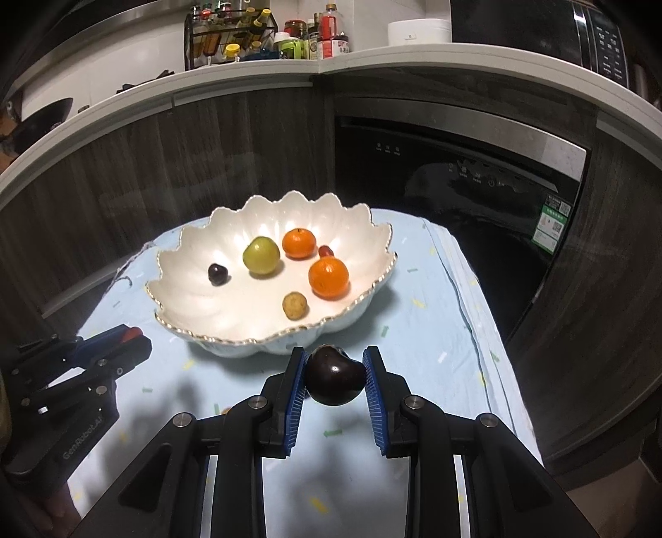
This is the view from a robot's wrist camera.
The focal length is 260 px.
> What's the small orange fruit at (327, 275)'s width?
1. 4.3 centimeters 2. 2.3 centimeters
1.
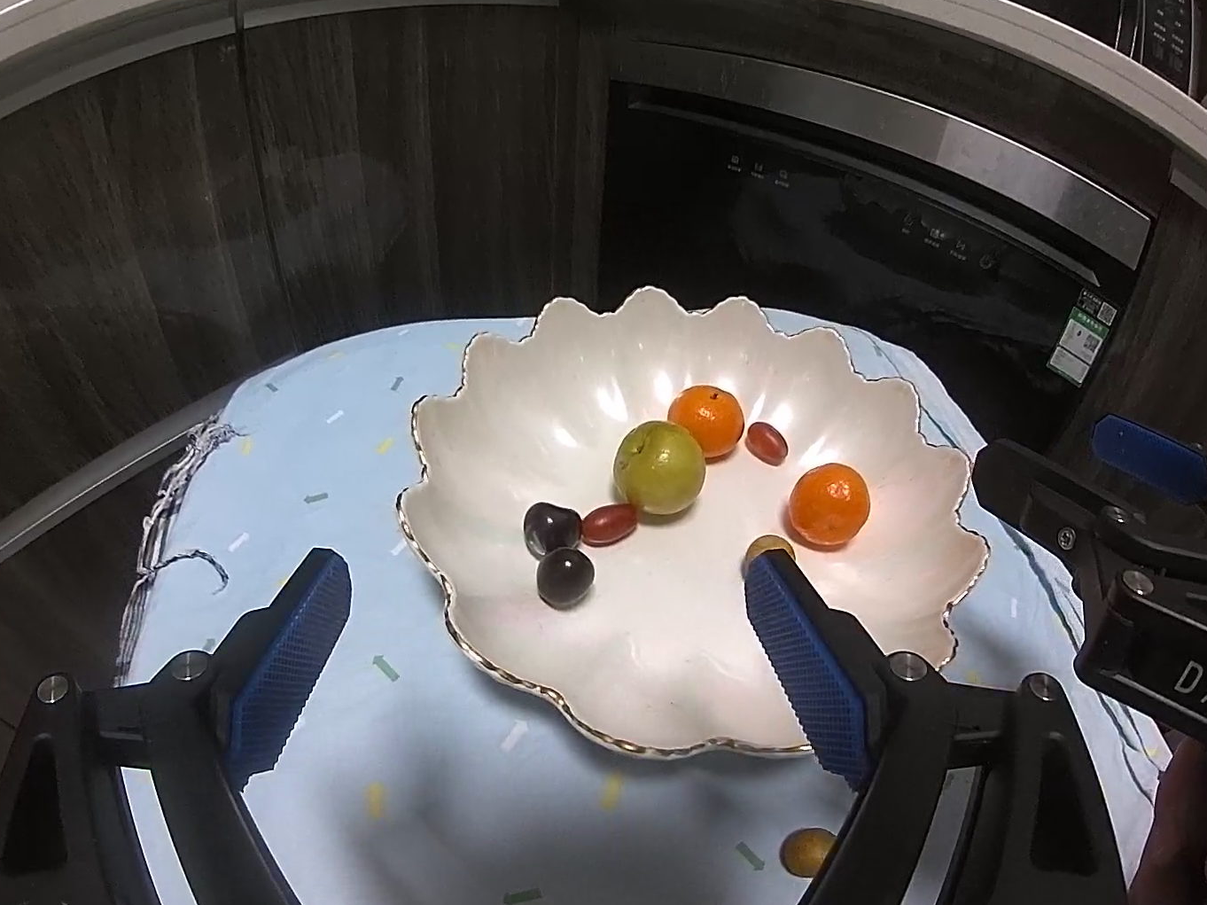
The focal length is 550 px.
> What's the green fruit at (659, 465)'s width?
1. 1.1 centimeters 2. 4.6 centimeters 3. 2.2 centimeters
2.
